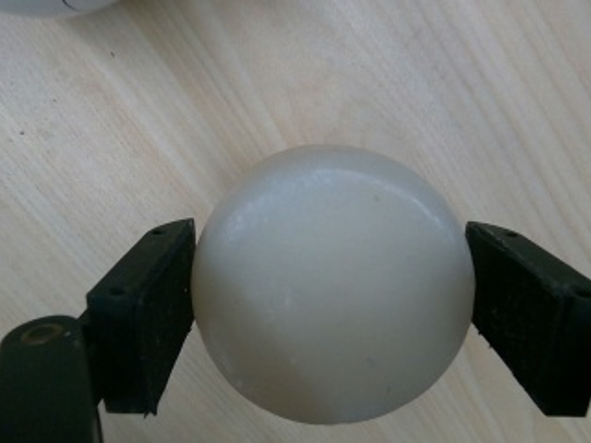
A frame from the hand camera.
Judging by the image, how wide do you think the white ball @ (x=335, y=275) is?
about 2.2 inches

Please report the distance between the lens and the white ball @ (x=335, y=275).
about 3.0 inches

